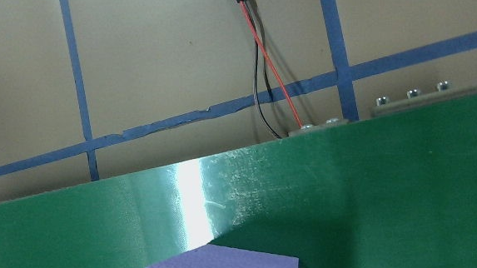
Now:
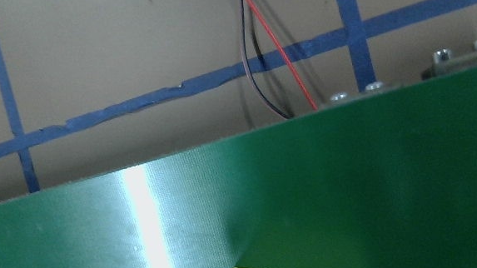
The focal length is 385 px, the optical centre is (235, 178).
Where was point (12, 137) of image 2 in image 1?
[84, 141]
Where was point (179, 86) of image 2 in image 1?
[207, 109]
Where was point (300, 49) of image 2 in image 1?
[300, 86]
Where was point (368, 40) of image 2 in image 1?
[353, 82]
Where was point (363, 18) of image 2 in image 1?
[350, 64]
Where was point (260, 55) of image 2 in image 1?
[269, 89]
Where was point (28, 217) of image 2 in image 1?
[86, 199]
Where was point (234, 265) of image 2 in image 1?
[221, 246]
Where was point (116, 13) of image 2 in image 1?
[166, 52]
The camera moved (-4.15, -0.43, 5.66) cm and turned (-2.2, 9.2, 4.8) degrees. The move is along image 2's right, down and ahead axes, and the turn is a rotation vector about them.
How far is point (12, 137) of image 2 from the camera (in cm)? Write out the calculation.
Same point in image 1: (84, 141)
Lens distortion: small
With the camera's turn undone = (84, 141) rotated by (2.2, -9.2, -4.8) degrees = (3, 139)
Parallax in x = 3 - 12 = -9 px, too small to triangulate
Depth ≈ 27.6 cm
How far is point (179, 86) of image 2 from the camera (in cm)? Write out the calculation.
Same point in image 1: (207, 109)
Lens distortion: small
With the camera's turn undone = (207, 109) rotated by (2.2, -9.2, -4.8) degrees = (137, 97)
Parallax in x = 137 - 179 = -42 px
Pixels from centre = 137 - 235 = -98 px
Depth = (focal length * move right - pixels from centre * move ahead) / parallax = (385 * (-4.15) - (-98) * 5.66) / (-42) = (-1597.75 - (-554.68)) / (-42) = -1043.07 / (-42) = 24.8 cm
